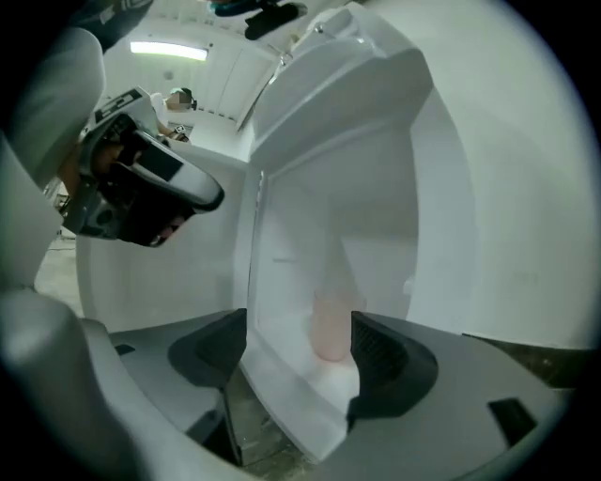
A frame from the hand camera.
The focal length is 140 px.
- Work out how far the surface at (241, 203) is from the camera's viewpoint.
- Seen from the camera, the surface at (241, 203) lies at a depth of 0.250 metres.
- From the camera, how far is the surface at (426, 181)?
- In camera coordinates, the surface at (426, 181) has a depth of 0.075 metres.
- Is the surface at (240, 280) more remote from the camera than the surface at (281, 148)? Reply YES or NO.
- YES.
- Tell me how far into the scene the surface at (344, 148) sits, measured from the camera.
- The depth of the surface at (344, 148) is 0.142 metres.
